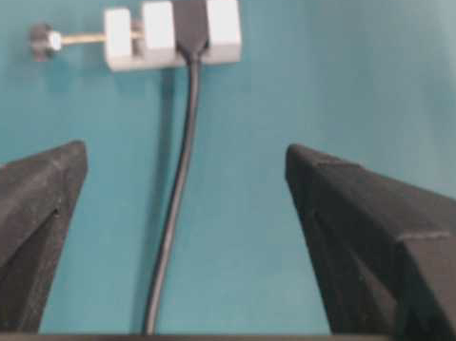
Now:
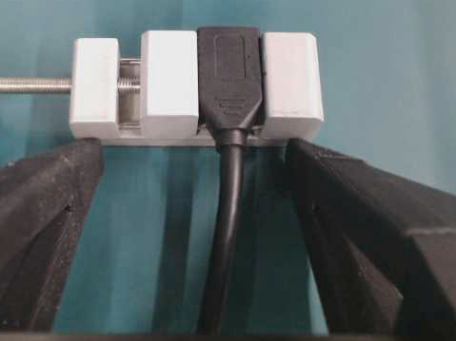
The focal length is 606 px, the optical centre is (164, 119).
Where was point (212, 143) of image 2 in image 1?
[184, 63]
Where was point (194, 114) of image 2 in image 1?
[173, 46]
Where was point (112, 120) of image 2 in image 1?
[129, 54]
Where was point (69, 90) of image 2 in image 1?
[104, 40]
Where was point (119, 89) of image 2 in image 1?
[132, 37]
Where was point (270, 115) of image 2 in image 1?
[213, 43]
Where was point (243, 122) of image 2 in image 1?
[198, 48]
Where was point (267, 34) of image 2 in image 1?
[209, 0]
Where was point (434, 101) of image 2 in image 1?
[313, 29]
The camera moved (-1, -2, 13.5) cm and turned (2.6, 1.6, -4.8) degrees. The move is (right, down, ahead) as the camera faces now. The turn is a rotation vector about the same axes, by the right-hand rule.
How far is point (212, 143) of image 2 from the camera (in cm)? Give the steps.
Match in image 1: (184, 63)
Lens distortion: small
Corrected for the turn = (184, 63) rotated by (-2.6, -1.6, 4.8) degrees = (171, 92)
Parallax in y = 92 − 143 = -51 px
Pixels from centre = 92 − 119 = -27 px
Depth = (focal length × move down − pixels from centre × move ahead) / parallax = (606 × (-2) − (-27) × 13.5) / (-51) = (-1212 − (-364.5)) / (-51) = -847.5 / (-51) = 16.6 cm
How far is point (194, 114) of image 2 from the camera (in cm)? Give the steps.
Match in image 1: (173, 46)
Lens distortion: small
Corrected for the turn = (173, 46) rotated by (-2.6, -1.6, 4.8) degrees = (161, 74)
Parallax in y = 74 − 114 = -40 px
Pixels from centre = 74 − 119 = -45 px
Depth = (focal length × move down − pixels from centre × move ahead) / parallax = (606 × (-2) − (-45) × 13.5) / (-40) = (-1212 − (-607.5)) / (-40) = -604.5 / (-40) = 15.1 cm
